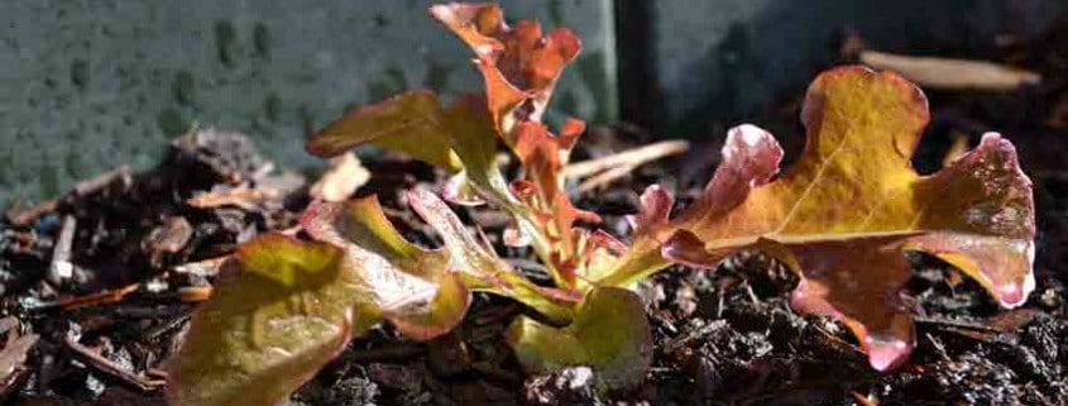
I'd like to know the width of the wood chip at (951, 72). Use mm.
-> 8mm.
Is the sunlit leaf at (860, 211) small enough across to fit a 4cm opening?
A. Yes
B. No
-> B
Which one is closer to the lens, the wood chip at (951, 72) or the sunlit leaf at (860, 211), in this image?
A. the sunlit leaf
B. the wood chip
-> A
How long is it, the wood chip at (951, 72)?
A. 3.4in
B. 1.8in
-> B
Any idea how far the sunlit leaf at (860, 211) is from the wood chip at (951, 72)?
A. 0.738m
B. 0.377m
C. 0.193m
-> C
